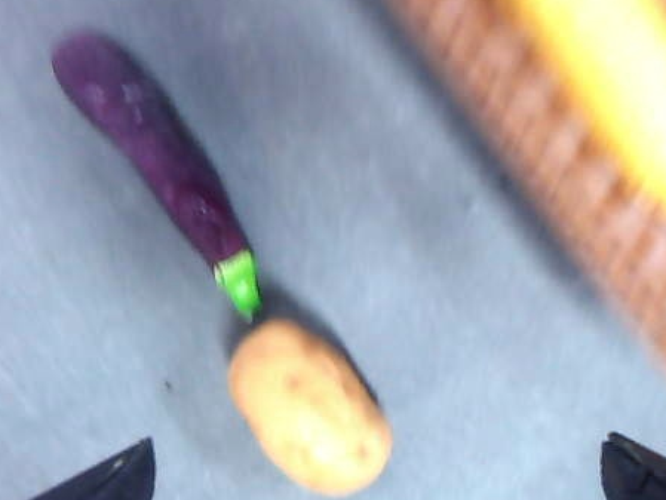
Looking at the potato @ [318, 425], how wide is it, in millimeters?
About 56 millimeters.
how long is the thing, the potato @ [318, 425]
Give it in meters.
It's 0.093 meters long.
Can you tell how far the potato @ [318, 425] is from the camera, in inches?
Depth: 12.4 inches.
